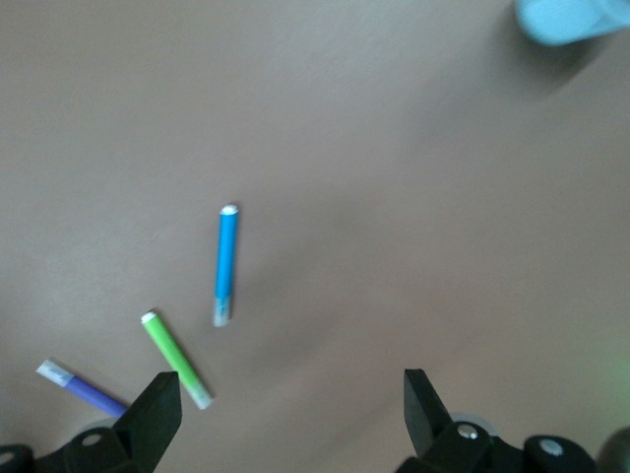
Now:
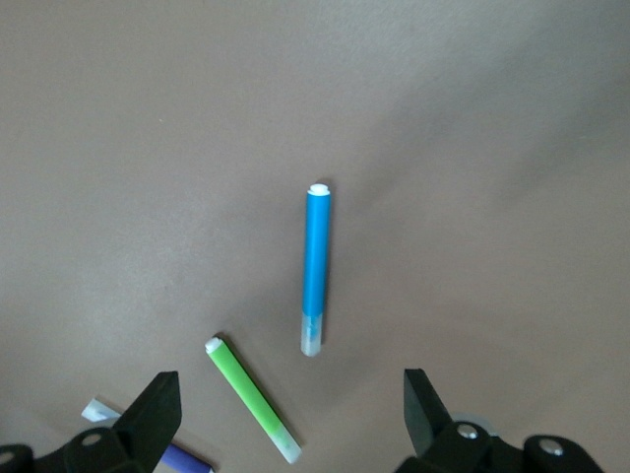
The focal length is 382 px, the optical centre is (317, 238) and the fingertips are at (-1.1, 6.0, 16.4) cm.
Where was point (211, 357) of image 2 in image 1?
[145, 326]
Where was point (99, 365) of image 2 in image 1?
[55, 332]
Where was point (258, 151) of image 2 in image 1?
[188, 179]
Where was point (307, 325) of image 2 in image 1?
[217, 304]
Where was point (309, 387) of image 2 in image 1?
[219, 351]
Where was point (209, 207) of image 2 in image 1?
[150, 216]
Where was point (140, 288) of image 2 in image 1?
[93, 272]
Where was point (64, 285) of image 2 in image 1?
[32, 267]
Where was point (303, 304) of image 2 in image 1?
[215, 290]
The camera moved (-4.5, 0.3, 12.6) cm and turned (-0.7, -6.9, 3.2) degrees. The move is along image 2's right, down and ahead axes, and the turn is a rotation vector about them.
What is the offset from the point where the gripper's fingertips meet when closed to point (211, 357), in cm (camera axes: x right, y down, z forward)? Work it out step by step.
In image 1: (145, 326)
Lens distortion: small
Corrected for the turn = (145, 326) rotated by (0.7, 6.9, -3.2) degrees = (203, 325)
Disparity in y = 325 - 357 = -32 px
Pixels from centre = 325 - 238 = 87 px
Depth = (focal length · move down - pixels from centre · move ahead) / disparity = (382 · 0.3 - 87 · 12.6) / (-32) = (114.6 - 1096.2) / (-32) = -981.6 / (-32) = 30.7 cm
Right of the camera = (x - centre x) · depth / focal length = (211 - 317) · 30.7 / 382 = -8.5 cm
Down from the camera = (y - centre y) · depth / focal length = (357 - 238) · 30.7 / 382 = 9.6 cm
Offset = (right, down, depth) - fingertips = (-8.5, 9.6, 30.7) - (-1.1, 6.0, 16.4) = (-7.4, 3.6, 14.3) cm
Would the fingertips close on that exact spot? no
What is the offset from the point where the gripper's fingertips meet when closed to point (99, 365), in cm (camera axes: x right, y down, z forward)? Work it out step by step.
In image 1: (55, 332)
Lens distortion: small
Corrected for the turn = (55, 332) rotated by (0.7, 6.9, -3.2) degrees = (123, 333)
Disparity in y = 333 - 365 = -32 px
Pixels from centre = 333 - 238 = 95 px
Depth = (focal length · move down - pixels from centre · move ahead) / disparity = (382 · 0.3 - 95 · 12.6) / (-32) = (114.6 - 1197) / (-32) = -1082.4 / (-32) = 33.8 cm
Right of the camera ≈ -19.5 cm
Down from the camera ≈ 11.4 cm
Offset = (right, down, depth) - fingertips = (-19.5, 11.4, 33.8) - (-1.1, 6.0, 16.4) = (-18.4, 5.4, 17.4) cm
Would the fingertips close on that exact spot? no
